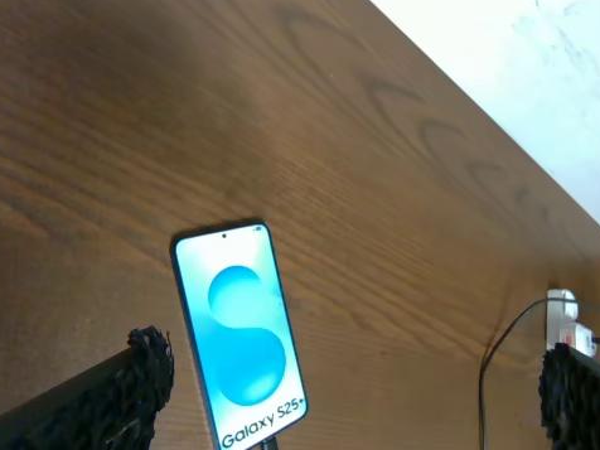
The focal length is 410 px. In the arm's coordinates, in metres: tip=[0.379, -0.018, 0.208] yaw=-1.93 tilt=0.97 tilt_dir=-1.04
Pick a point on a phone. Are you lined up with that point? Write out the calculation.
Phone: pixel (222, 255)
Where the gripper would land if lowered vertically: (112, 337)
Gap right in the image ≈ 0.061 m
Gap up in the image ≈ 0.057 m
Image right, in the arm's axes = (cos(yaw), sin(yaw)) = (cos(-1.93), sin(-1.93)) = (-0.352, -0.936)
Image up, in the arm's axes = (-sin(yaw), cos(yaw)) = (0.936, -0.352)
Move = gap right · image right + gap up · image up = 0.061 · (-0.352, -0.936) + 0.057 · (0.936, -0.352) = (0.032, -0.077) m
New position = tip + move = (0.379, -0.018) + (0.032, -0.077) = (0.411, -0.095) m
Distance to move = √(0.032² + (-0.077)²) = 0.083 m
Lined up (within 0.02 m)? 0.083 ≥ 0.02, so no
